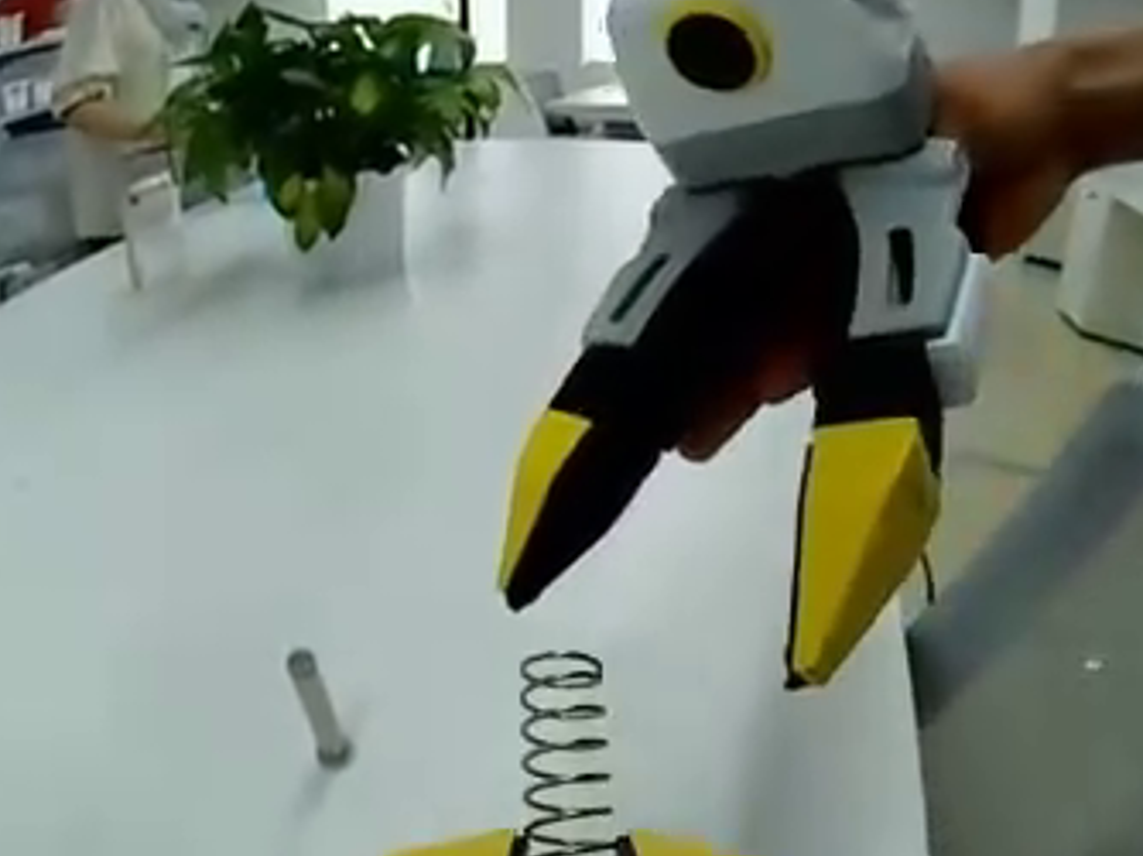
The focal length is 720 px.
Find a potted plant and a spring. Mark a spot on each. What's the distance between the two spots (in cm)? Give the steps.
Potted plant: pixel (316, 94), depth ≈ 58.8 cm
Spring: pixel (573, 775), depth ≈ 27.3 cm
Difference in the image plane ≈ 56.9 cm
Depth difference = 58.8 − 27.3 = 31.5 cm
Total distance = √(difference in the image plane² + depth difference²) = √(56.9² + 31.5²) = 65.0 cm
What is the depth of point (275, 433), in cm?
48.8
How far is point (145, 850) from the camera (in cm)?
22.7
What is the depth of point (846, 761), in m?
0.275
